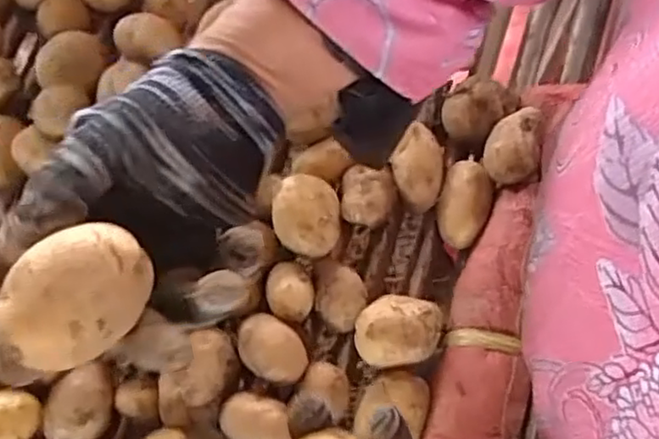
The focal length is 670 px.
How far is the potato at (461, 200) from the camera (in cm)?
43.5
